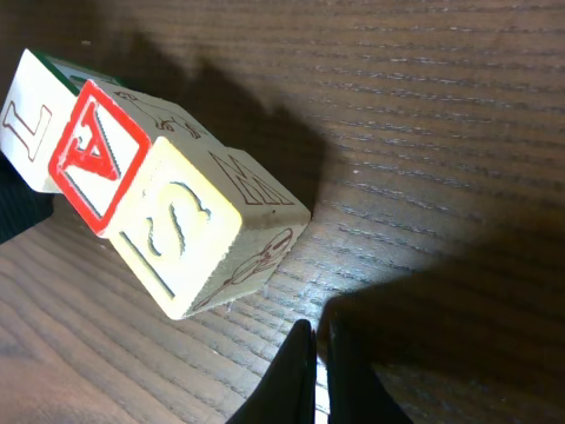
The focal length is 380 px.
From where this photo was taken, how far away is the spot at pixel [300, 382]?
About 64 millimetres.
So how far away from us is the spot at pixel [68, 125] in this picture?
About 97 millimetres.
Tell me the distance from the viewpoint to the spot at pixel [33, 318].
About 166 millimetres.
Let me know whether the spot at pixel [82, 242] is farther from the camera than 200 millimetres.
No.
